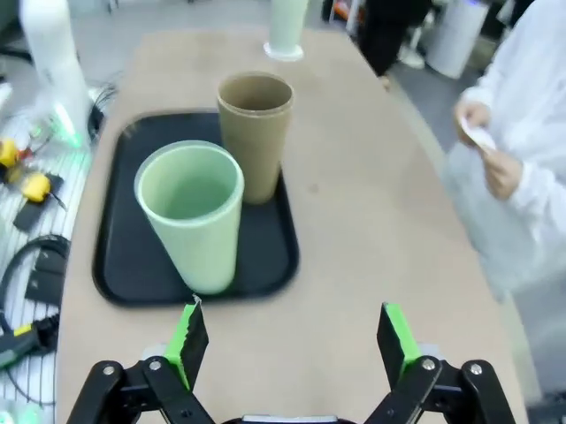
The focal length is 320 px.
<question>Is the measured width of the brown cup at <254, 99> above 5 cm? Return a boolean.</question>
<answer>True</answer>
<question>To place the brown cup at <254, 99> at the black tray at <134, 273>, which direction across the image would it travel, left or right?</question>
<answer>Left.</answer>
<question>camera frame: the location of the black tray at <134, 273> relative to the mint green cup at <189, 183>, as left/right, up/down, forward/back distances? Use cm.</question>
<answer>9.5 cm to the left, 10.3 cm down and 6.3 cm forward.</answer>
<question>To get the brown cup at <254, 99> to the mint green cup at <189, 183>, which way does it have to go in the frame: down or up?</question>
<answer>Down.</answer>
